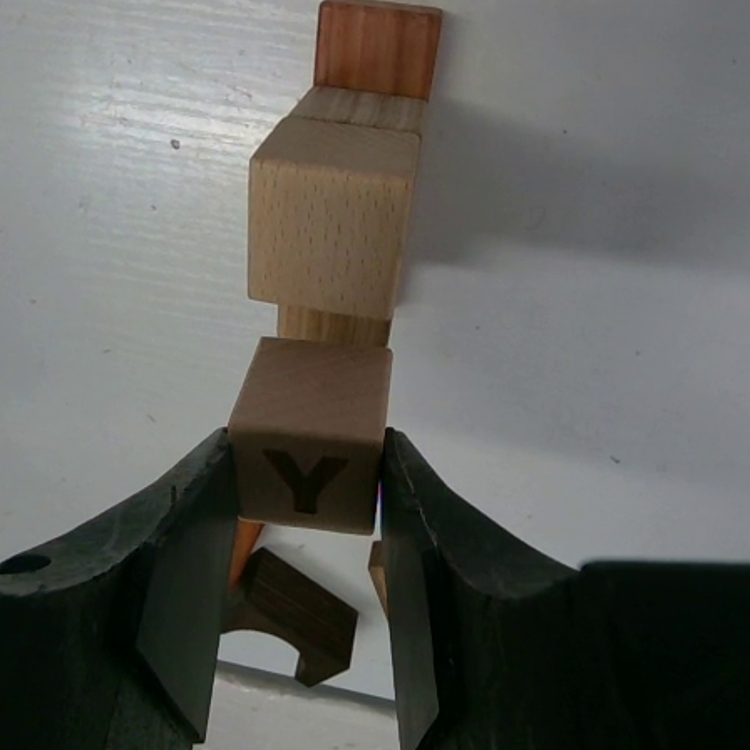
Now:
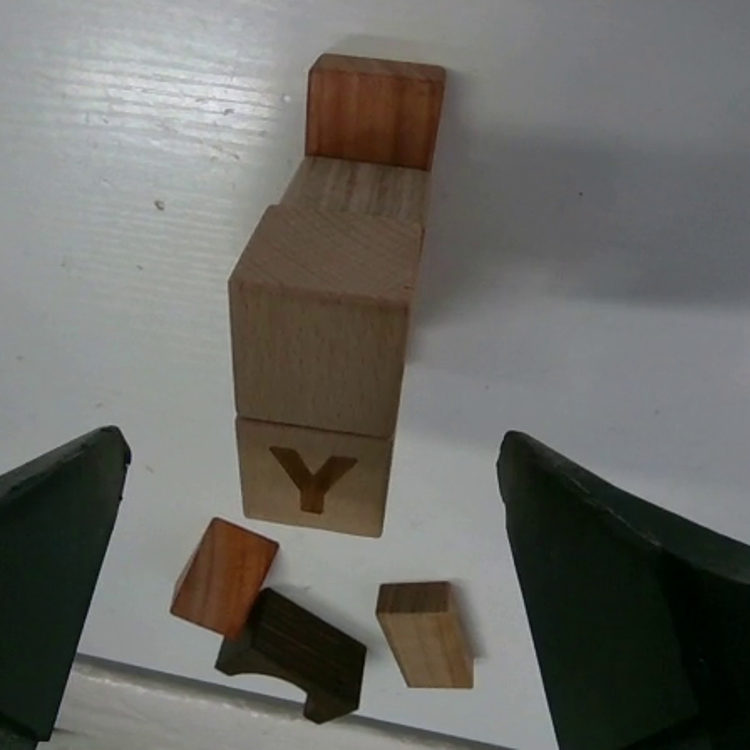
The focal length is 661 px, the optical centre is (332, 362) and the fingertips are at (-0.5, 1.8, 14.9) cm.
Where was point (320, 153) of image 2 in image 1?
[327, 82]
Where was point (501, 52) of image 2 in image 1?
out of view
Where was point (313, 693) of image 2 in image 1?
[305, 653]
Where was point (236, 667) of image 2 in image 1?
[231, 623]
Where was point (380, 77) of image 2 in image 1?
[384, 11]
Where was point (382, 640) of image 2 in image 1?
[374, 603]
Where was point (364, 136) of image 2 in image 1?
[367, 66]
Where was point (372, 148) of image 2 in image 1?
[375, 77]
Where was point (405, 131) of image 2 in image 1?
[406, 62]
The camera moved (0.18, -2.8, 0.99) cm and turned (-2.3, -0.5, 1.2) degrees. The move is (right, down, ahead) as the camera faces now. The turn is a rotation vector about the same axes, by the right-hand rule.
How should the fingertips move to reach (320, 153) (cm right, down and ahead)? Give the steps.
Match in image 1: (327, 82)
Lens distortion: small
Corrected for the turn = (327, 82) rotated by (2.3, 0.5, -1.2) degrees = (326, 50)
Disparity in y = 50 - 153 = -103 px
Pixels from centre = 50 - 362 = -312 px
Depth = (focal length * move down - pixels from centre * move ahead) / disparity = (661 * (-2.8) - (-312) * 0.99) / (-103) = (-1850.8 - (-308.88)) / (-103) = -1541.92 / (-103) = 15.0 cm
Right of the camera = (x - centre x) * depth / focal length = (320 - 332) * 15.0 / 661 = -0.3 cm
Down from the camera = (y - centre y) * depth / focal length = (153 - 362) * 15.0 / 661 = -4.7 cm
Offset = (right, down, depth) - fingertips = (-0.3, -4.7, 15.0) - (-0.5, 1.8, 14.9) = (0.2, -6.5, 0.1) cm
Between the fingers? no
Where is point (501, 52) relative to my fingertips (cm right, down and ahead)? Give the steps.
Match in image 1: out of view, so can't triangulate
Depth ~ 14.6 cm
Right of the camera = (x - centre x) * depth / focal length = (501 - 332) * 14.6 / 661 = 3.7 cm
Down from the camera = (y - centre y) * depth / focal length = (52 - 362) * 14.6 / 661 = -6.8 cm
Offset = (right, down, depth) - fingertips = (3.7, -6.8, 14.6) - (-0.5, 1.8, 14.9) = (4.2, -8.6, -0.3) cm
Between the fingers? no
